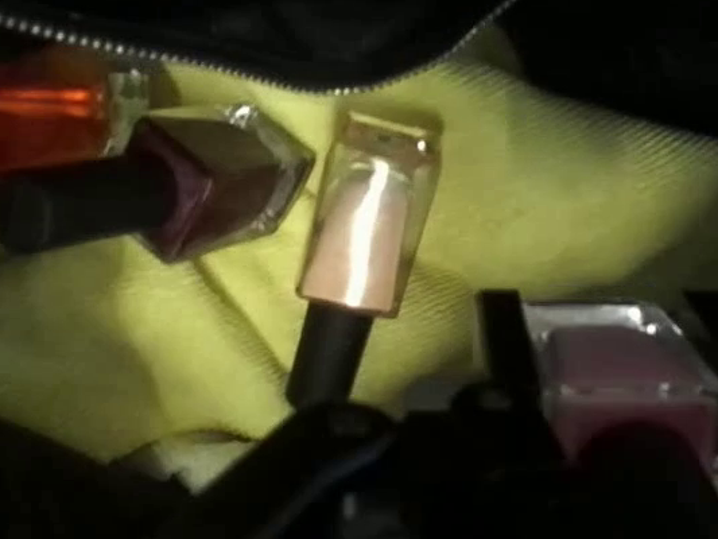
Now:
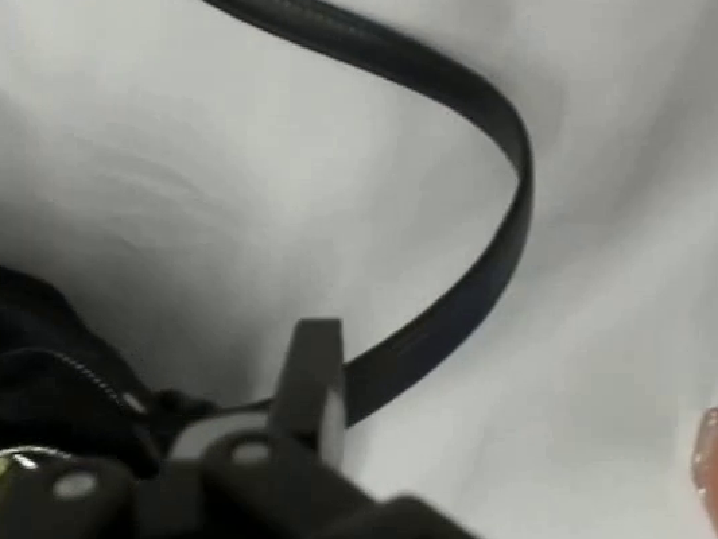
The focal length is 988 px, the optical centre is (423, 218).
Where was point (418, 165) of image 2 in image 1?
out of view
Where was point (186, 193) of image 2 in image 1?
out of view
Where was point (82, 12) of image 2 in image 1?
out of view
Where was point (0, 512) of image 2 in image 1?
on the gripper
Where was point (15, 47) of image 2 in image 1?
out of view
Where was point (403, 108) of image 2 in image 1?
out of view
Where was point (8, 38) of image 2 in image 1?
out of view
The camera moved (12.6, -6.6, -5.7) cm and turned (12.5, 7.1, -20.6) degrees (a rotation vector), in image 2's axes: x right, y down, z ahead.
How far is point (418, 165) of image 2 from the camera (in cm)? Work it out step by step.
Same point in image 1: out of view, so can't triangulate
Estimated depth ≈ 29.9 cm
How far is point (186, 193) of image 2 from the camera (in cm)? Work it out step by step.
Same point in image 1: out of view, so can't triangulate
Estimated depth ≈ 30.4 cm
